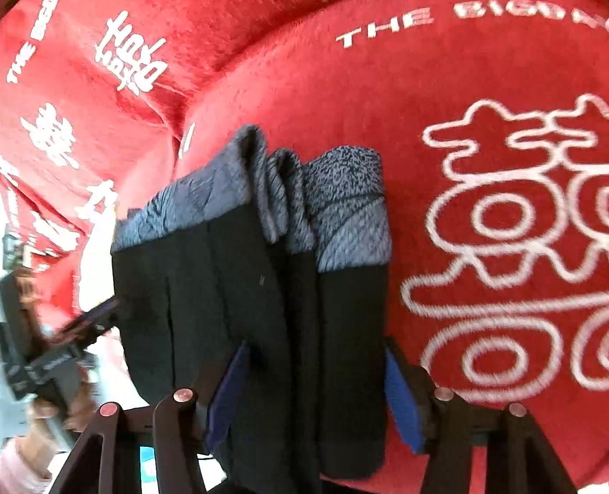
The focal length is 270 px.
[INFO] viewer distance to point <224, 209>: 10.7 cm
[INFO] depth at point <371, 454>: 9.4 cm
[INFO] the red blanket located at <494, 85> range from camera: 11.4 cm
